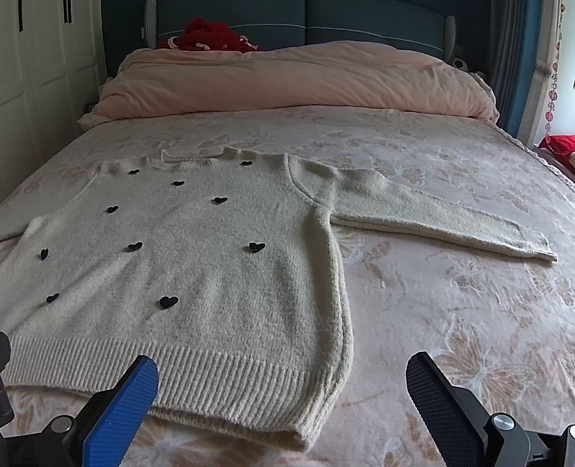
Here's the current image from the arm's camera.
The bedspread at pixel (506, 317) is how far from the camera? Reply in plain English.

The depth is 29.7 centimeters.

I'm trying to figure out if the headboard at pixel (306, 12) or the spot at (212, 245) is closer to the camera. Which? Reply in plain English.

the spot at (212, 245)

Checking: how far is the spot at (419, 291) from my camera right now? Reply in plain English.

33.8 centimeters from the camera.

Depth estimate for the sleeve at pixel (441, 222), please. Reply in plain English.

It's 45.2 centimeters away.

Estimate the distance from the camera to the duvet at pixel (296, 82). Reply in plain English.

Around 101.4 centimeters.

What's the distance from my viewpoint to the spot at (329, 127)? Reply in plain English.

Its depth is about 85.0 centimeters.

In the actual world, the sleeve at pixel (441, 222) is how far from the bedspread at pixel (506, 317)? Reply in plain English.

I'd say 19.4 centimeters.

